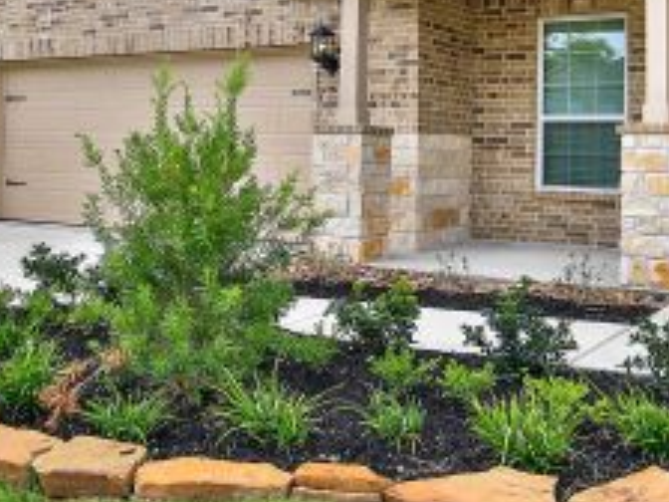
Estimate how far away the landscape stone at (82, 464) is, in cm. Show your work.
Endpoints: (32, 461), (143, 461)
True span ≈ 36.9 cm
Apparent span = 143 − 32 = 111 px
Focal length ≈ 920 px
Distance from the camera = focal length × true span ÷ apparent span = 920 × 36.9 ÷ 111 = 305.8 cm
